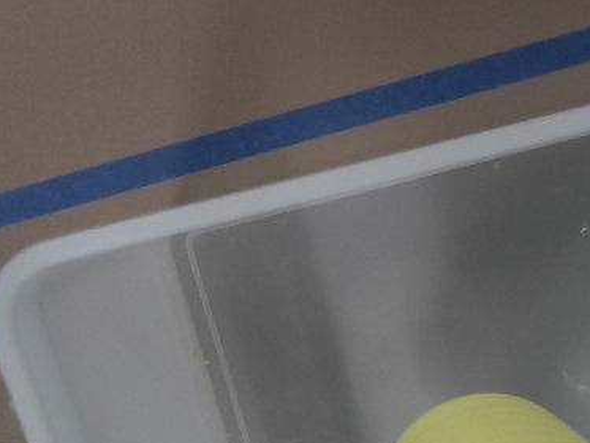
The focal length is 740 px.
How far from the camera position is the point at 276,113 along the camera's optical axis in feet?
0.745

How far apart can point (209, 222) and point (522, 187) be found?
132 millimetres

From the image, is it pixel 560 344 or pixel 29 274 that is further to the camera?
pixel 560 344

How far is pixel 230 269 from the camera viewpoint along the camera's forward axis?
0.234 m

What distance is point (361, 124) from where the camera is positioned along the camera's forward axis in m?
0.226

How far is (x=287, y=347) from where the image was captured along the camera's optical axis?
237mm

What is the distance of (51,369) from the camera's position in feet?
0.454

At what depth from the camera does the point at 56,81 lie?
0.228 metres

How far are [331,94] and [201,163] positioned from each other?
0.045 metres

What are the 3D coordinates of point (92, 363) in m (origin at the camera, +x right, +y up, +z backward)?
(-0.065, -0.046, -0.239)

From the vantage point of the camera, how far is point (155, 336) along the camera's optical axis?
237 millimetres

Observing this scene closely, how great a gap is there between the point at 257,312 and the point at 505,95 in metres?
0.103

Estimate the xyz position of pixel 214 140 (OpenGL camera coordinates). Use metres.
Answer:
(-0.025, 0.025, -0.229)

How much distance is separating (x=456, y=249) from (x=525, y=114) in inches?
1.84

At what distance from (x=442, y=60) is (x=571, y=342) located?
100mm

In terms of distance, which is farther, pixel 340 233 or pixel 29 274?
pixel 340 233

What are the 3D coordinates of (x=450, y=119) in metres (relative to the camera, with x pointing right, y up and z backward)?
(0.048, 0.031, -0.225)

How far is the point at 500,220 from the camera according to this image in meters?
0.229

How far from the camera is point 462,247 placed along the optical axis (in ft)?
0.757

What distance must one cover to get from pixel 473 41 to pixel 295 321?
103 millimetres
